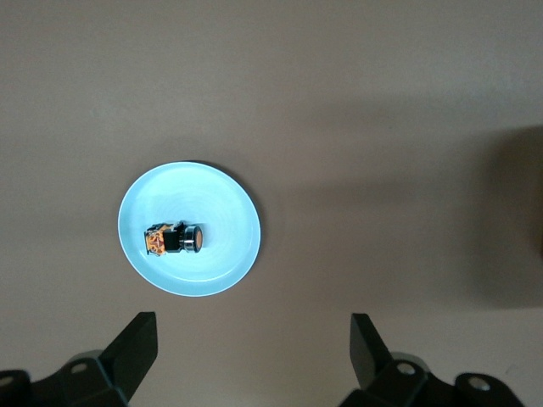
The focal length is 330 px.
the light blue plate at 191,192 lateral side - left
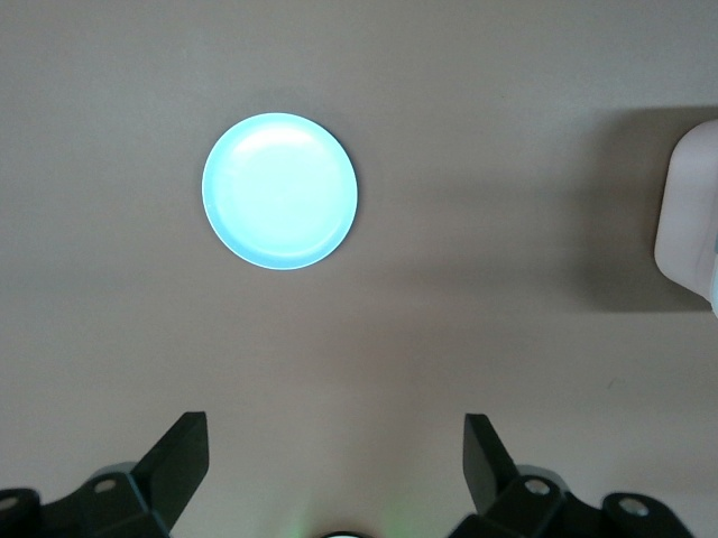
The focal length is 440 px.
the light blue plate at 277,179 lateral side - left
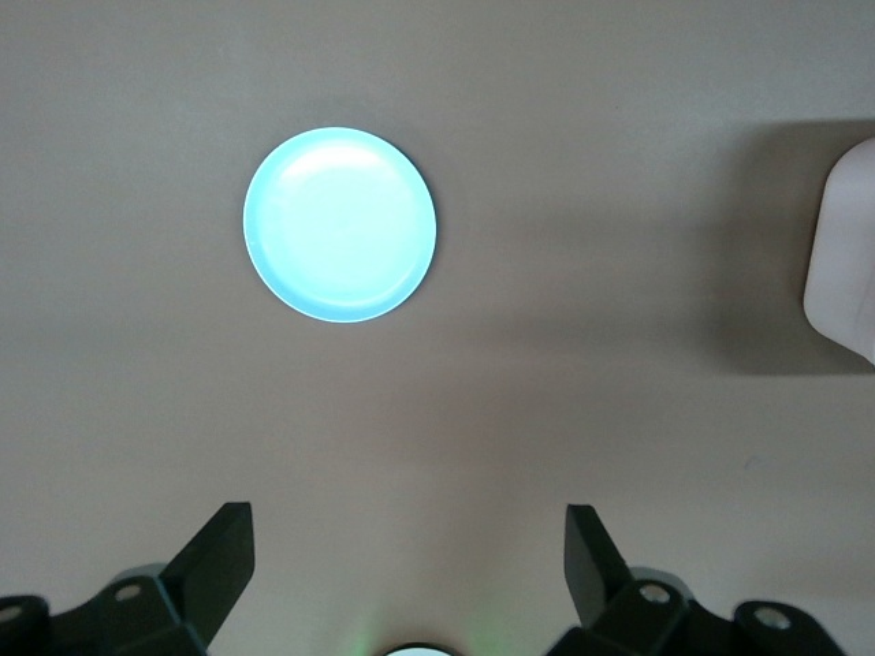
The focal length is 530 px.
the light blue plate at 338,211 lateral side - left
